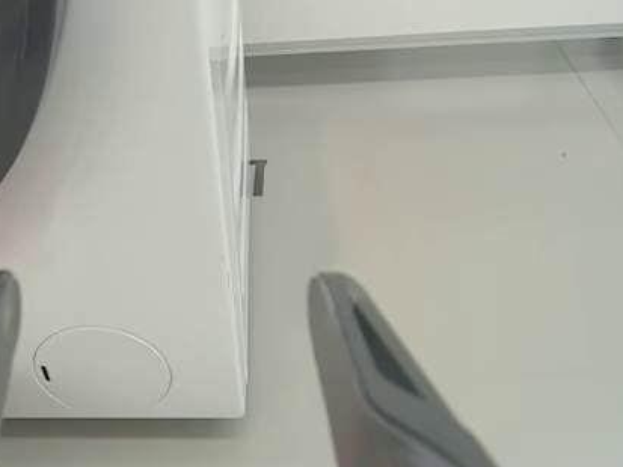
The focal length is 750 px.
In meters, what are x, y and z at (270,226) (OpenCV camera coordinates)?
(-0.043, -0.007, 0.785)

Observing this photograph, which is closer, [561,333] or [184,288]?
[184,288]

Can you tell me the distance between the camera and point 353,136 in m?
0.92

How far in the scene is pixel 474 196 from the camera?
2.720 ft

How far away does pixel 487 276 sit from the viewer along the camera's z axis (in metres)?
0.73

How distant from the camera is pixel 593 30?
1.00 meters

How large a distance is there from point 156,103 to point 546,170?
0.58 m

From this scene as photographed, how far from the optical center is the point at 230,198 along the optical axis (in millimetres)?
466

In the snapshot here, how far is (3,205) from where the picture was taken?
0.41m

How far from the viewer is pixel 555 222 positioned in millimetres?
797

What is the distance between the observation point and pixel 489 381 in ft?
2.07

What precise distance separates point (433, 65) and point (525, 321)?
0.49 metres

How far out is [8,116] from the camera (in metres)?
0.34

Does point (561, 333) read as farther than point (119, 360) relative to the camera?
Yes

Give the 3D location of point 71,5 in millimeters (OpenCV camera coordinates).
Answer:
(-115, -112, 344)

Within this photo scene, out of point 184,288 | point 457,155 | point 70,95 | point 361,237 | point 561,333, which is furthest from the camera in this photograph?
point 457,155

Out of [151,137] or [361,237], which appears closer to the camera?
[151,137]

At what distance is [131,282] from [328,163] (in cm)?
45.4

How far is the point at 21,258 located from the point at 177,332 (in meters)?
0.12

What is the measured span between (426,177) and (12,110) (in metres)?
0.58

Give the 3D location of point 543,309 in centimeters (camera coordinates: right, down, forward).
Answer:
(19.3, 6.5, 69.8)

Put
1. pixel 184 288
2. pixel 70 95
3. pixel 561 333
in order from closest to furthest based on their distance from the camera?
pixel 70 95, pixel 184 288, pixel 561 333

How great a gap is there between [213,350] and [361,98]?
1.853 ft
